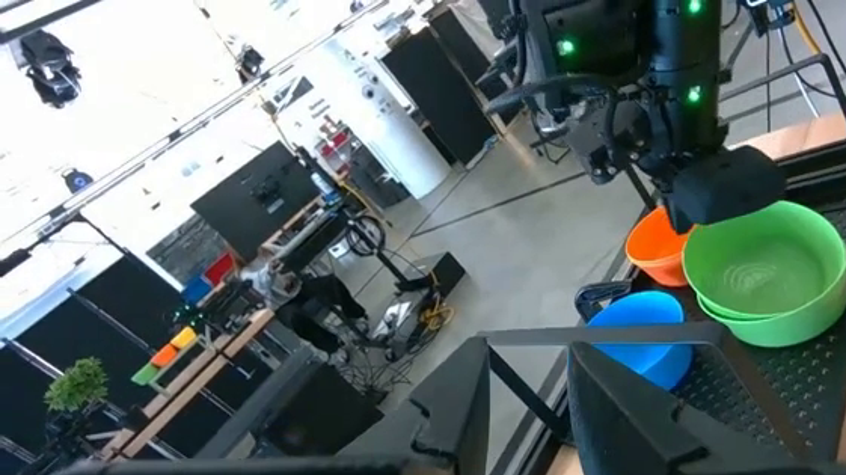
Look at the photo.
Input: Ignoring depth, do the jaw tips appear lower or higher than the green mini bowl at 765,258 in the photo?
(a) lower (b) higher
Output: (a) lower
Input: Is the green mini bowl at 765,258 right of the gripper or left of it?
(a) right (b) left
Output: (a) right
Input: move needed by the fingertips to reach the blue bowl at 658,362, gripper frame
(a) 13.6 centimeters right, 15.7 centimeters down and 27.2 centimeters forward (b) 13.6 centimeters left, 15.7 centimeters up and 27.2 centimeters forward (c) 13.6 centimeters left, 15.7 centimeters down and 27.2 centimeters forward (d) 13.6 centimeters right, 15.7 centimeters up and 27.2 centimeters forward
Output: (a) 13.6 centimeters right, 15.7 centimeters down and 27.2 centimeters forward
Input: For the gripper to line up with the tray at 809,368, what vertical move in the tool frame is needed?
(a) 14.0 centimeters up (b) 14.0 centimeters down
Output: (b) 14.0 centimeters down
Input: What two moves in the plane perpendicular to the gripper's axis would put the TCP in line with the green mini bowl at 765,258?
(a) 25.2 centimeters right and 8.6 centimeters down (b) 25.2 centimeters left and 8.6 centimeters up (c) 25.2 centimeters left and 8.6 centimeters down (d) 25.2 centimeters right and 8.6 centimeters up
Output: (a) 25.2 centimeters right and 8.6 centimeters down
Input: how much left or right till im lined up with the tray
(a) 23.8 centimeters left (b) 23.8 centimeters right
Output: (b) 23.8 centimeters right
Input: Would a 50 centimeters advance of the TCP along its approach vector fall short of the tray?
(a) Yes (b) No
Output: (b) No
